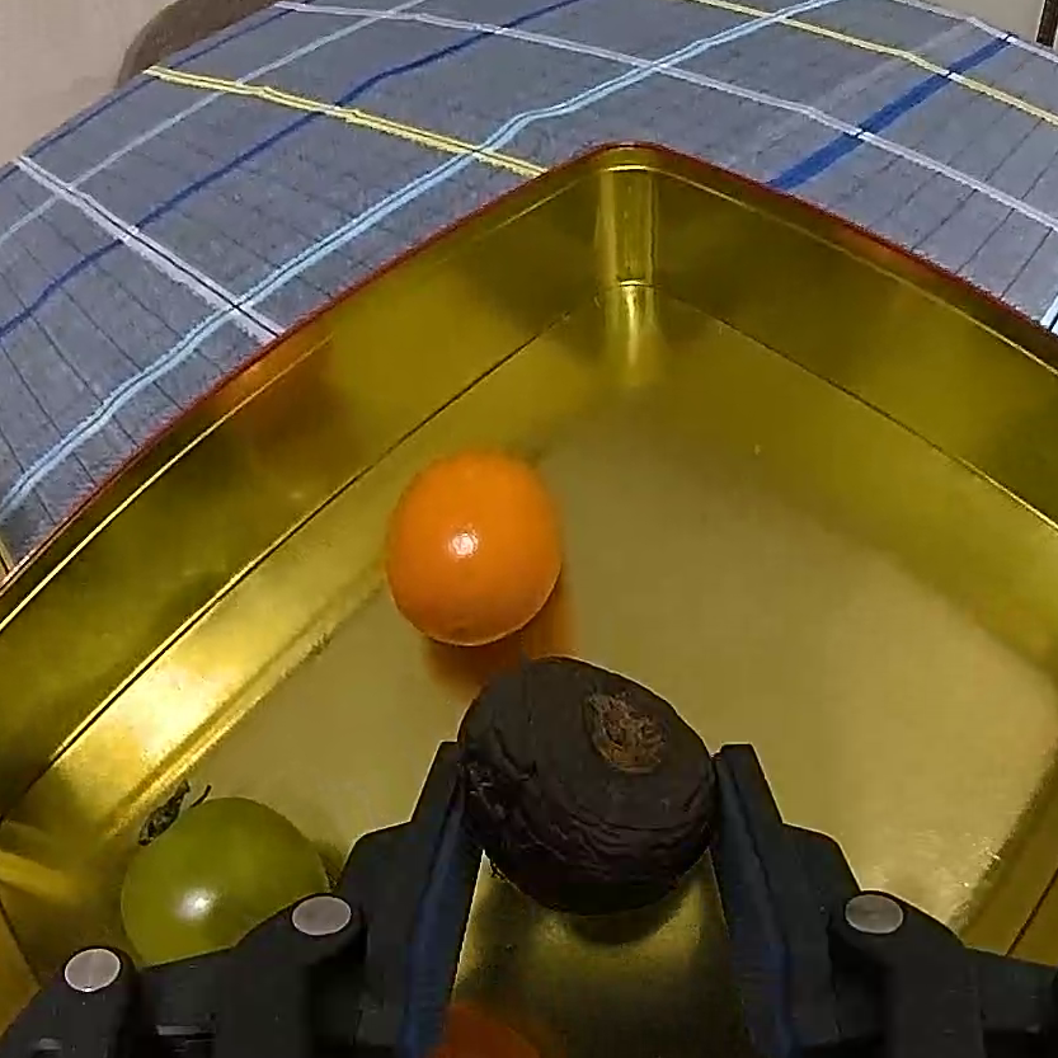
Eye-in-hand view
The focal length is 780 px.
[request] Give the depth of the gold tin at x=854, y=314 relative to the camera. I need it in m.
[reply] 0.166
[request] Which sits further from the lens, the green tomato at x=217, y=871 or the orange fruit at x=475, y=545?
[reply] orange fruit
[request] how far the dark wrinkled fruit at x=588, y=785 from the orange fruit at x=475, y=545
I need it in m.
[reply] 0.053
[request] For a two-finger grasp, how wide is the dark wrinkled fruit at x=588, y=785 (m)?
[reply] 0.034
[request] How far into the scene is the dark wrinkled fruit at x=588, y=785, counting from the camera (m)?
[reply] 0.101
